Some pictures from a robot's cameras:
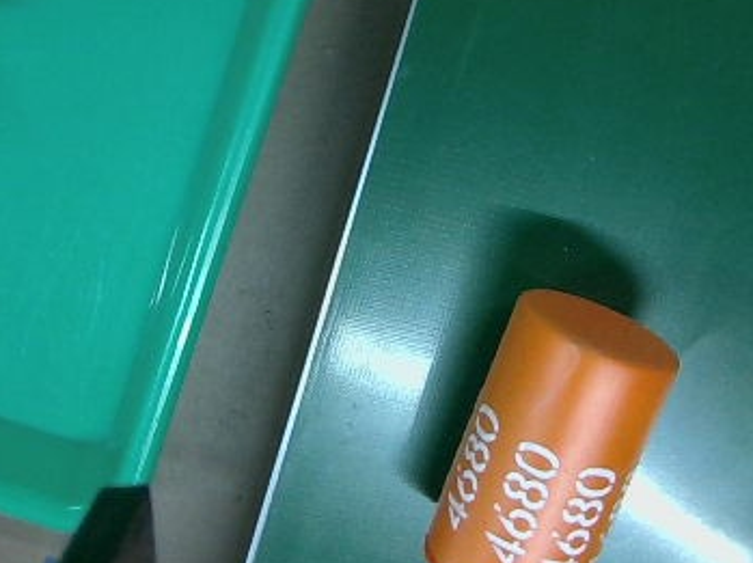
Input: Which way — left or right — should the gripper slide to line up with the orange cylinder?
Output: right
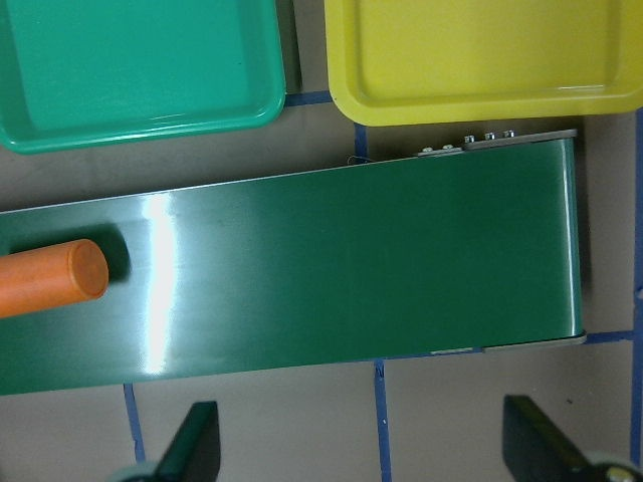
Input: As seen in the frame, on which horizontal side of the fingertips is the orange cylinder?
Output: left
